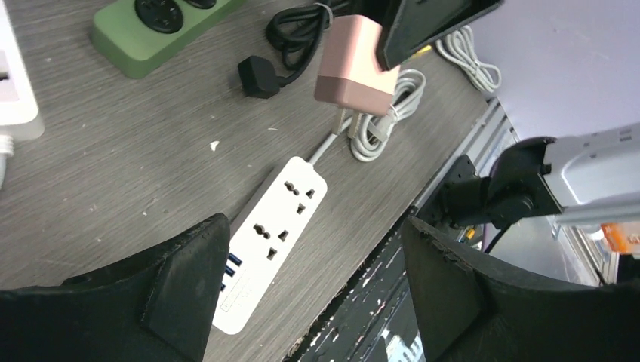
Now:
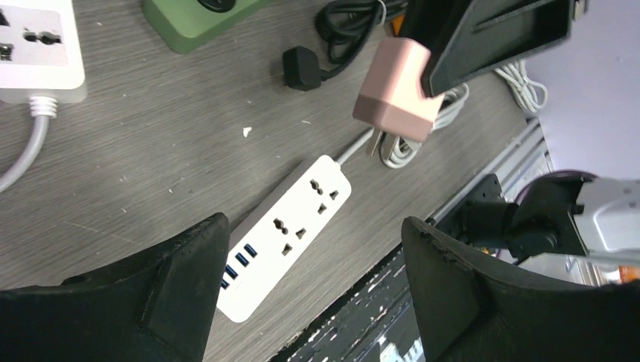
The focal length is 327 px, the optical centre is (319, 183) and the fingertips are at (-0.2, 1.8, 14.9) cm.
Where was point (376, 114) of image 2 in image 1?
[337, 93]
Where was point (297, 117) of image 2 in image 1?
[263, 125]
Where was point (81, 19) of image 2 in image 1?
[29, 57]
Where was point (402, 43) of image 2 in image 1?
[353, 19]
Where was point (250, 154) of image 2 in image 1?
[221, 167]
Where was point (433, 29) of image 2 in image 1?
[380, 6]
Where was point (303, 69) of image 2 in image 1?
[259, 76]
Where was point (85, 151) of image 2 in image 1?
[50, 185]
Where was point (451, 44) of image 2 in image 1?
[399, 17]
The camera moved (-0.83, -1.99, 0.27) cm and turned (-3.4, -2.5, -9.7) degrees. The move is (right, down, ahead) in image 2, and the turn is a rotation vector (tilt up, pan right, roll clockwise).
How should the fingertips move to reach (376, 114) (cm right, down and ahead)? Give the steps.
Same point in image 1: (337, 93)
Lens distortion: small
Corrected for the turn = (337, 93) rotated by (3.4, 2.5, 9.7) degrees = (369, 77)
Shift in y = 77 − 114 = -37 px
Pixels from centre = 77 − 183 = -106 px
Depth = (focal length × move down − pixels from centre × move ahead) ÷ shift = (327 × (-1.99) − (-106) × 0.27) ÷ (-37) = (-650.73 − (-28.62)) ÷ (-37) = -622.11 ÷ (-37) = 16.8 cm
Right of the camera = (x − centre x) × depth ÷ focal length = (376 − 319) × 16.8 ÷ 327 = 2.9 cm
Down from the camera = (y − centre y) × depth ÷ focal length = (114 − 183) × 16.8 ÷ 327 = -3.5 cm
Offset = (right, down, depth) − fingertips = (2.9, -3.5, 16.8) − (-0.2, 1.8, 14.9) = (3.1, -5.3, 1.9) cm
Would the fingertips close on that exact spot? no
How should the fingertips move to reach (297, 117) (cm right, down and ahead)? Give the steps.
Same point in image 1: (263, 125)
Lens distortion: small
Corrected for the turn = (263, 125) rotated by (3.4, 2.5, 9.7) degrees = (289, 98)
Shift in y = 98 − 117 = -19 px
Pixels from centre = 98 − 183 = -85 px
Depth = (focal length × move down − pixels from centre × move ahead) ÷ shift = (327 × (-1.99) − (-85) × 0.27) ÷ (-19) = (-650.73 − (-22.95)) ÷ (-19) = -627.78 ÷ (-19) = 33.0 cm
Right of the camera = (x − centre x) × depth ÷ focal length = (297 − 319) × 33.0 ÷ 327 = -2.2 cm
Down from the camera = (y − centre y) × depth ÷ focal length = (117 − 183) × 33.0 ÷ 327 = -6.7 cm
Offset = (right, down, depth) − fingertips = (-2.2, -6.7, 33.0) − (-0.2, 1.8, 14.9) = (-2.0, -8.5, 18.1) cm
Would the fingertips close on that exact spot? no
